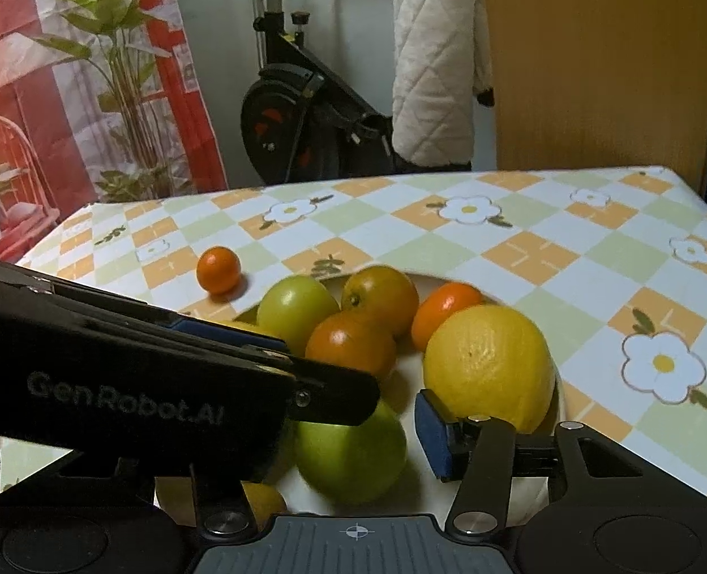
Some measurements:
Farther one, the point at <142, 367> or the point at <661, 342>?

The point at <661, 342>

Farther one, the point at <556, 305> or the point at <291, 241>?

The point at <291, 241>

Farther one, the point at <415, 59> or the point at <444, 231>?

The point at <415, 59>

How much distance separates the camera from the point at <584, 228>? No need to be exact.

Around 31 cm

how far apart the point at <661, 342> and the point at <415, 59>
No need to be exact.

Around 64 cm

How long would a straight line from the point at <444, 231> to the point at <556, 305> be? No need to be exact.

Around 12 cm

Please determine how far apart the point at <142, 367> and the point at <584, 228> are. No need to be exact.

Around 34 cm

